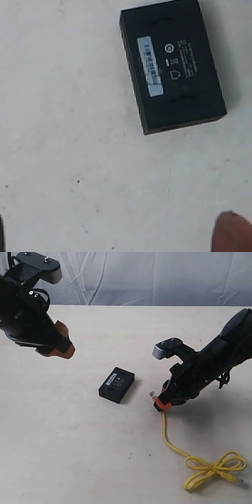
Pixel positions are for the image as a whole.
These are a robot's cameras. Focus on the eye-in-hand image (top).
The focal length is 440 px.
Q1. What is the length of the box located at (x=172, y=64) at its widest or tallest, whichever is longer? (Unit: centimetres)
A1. about 8.4 centimetres

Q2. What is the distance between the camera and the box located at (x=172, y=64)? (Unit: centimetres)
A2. about 28.9 centimetres

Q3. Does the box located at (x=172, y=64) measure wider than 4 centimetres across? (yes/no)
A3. yes

